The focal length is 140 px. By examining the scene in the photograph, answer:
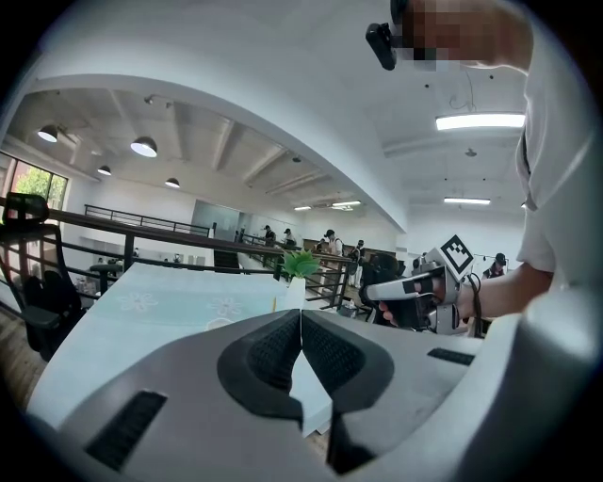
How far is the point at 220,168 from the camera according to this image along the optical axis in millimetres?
5232

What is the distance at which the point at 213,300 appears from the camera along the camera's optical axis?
0.57 metres

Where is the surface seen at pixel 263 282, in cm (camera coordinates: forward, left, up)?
(102.3, 28.2, -32.1)

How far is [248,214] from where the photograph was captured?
6255 mm

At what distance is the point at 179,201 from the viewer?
189.64 inches

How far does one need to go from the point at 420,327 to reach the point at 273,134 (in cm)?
178.1

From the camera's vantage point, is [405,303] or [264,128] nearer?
[405,303]

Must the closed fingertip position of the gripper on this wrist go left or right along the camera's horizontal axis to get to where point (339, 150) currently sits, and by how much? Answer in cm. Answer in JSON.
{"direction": "right", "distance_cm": 54.1}

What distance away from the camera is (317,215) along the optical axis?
6611 mm

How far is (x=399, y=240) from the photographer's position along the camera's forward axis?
4516 mm

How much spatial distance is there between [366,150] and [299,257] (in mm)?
2777

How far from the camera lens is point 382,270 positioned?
115.8 cm

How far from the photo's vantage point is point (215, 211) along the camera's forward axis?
5.96 meters

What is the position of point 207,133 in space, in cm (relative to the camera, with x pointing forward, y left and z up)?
(311.6, 271.0, 312.0)

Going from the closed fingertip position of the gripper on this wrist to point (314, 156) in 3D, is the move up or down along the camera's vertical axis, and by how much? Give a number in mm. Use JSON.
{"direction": "up", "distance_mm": 1093}

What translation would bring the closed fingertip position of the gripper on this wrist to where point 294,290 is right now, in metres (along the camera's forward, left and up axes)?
(0.420, 0.033, -0.141)

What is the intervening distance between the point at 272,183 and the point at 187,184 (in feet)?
11.93

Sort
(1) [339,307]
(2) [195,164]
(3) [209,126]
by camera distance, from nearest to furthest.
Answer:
1. (1) [339,307]
2. (3) [209,126]
3. (2) [195,164]

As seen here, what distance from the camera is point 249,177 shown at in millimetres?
5594

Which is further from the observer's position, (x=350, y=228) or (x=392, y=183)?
(x=350, y=228)

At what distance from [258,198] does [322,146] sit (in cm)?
529.4

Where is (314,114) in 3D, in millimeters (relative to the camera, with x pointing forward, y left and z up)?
(1466, -168, 1611)

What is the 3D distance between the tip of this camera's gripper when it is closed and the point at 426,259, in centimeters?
24.7

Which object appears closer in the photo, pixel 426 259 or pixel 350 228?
pixel 426 259

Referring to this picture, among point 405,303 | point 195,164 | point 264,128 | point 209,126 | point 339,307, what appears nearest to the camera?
point 405,303

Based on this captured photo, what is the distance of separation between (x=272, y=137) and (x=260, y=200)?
5263 mm

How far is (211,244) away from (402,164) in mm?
4232
